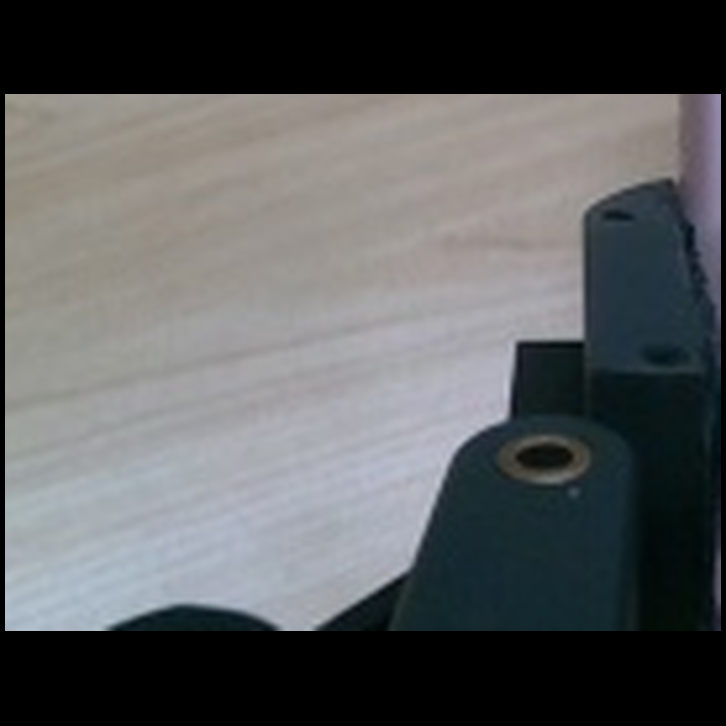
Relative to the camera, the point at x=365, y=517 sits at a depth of twenty-two centimetres.
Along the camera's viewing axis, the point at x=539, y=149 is twenty-six centimetres out.
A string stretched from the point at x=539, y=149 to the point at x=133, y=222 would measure nine centimetres.
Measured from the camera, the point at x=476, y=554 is seven centimetres away.
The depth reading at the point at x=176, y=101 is twenty-six centimetres.
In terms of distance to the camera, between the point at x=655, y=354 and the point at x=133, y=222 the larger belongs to the point at x=133, y=222.
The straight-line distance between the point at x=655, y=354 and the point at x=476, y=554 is two centimetres.
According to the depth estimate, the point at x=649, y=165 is twenty-six centimetres from the camera.
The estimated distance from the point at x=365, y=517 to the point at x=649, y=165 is eleven centimetres.
